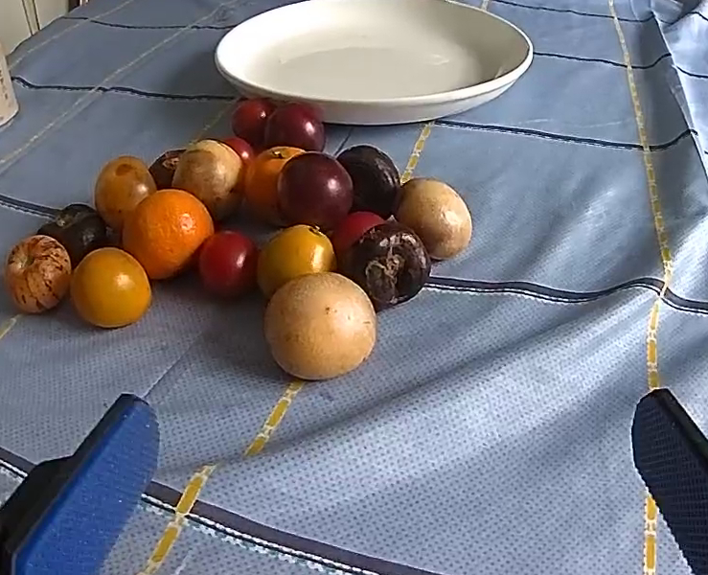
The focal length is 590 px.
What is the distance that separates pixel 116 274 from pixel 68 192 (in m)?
0.151

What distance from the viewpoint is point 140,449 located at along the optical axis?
0.105 metres

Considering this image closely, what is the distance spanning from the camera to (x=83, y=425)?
0.728 feet

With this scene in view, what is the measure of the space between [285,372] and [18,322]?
0.489 ft

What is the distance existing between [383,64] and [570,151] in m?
0.188

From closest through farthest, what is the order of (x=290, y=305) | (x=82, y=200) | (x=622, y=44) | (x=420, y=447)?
(x=420, y=447) → (x=290, y=305) → (x=82, y=200) → (x=622, y=44)

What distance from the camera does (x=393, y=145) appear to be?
0.388m

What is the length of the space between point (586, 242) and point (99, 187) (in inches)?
10.82

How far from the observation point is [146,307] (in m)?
0.271

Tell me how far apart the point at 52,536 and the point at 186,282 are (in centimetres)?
23.0

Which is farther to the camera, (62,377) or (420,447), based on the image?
(62,377)

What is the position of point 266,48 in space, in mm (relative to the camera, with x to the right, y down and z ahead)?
(-81, -212, 494)

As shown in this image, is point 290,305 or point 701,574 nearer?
point 701,574

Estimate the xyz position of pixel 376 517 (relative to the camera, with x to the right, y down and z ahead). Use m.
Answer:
(0.007, 0.079, 0.191)

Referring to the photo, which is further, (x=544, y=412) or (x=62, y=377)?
(x=62, y=377)

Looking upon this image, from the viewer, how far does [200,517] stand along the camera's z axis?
7.36 inches

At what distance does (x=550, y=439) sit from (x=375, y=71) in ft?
1.160

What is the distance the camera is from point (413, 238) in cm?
26.9

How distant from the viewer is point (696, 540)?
7.8 cm

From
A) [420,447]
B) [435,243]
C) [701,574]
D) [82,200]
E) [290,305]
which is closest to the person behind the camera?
[701,574]

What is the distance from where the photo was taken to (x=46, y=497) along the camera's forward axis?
0.252ft

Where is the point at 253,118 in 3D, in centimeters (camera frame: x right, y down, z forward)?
(-6.8, -11.1, 37.8)

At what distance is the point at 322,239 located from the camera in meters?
0.271
